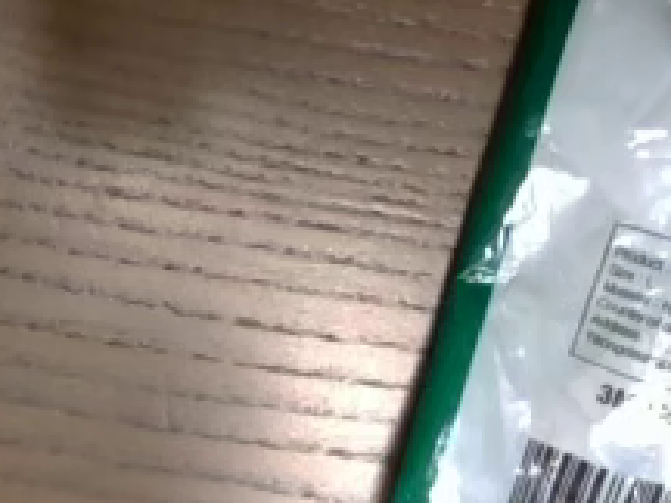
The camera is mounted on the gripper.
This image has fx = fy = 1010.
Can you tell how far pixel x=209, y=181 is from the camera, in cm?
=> roughly 14.2 cm
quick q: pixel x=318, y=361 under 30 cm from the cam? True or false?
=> true
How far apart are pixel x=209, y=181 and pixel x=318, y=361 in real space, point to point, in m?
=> roughly 0.033 m
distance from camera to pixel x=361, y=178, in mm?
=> roughly 142 mm
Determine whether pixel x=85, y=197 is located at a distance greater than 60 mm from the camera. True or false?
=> true
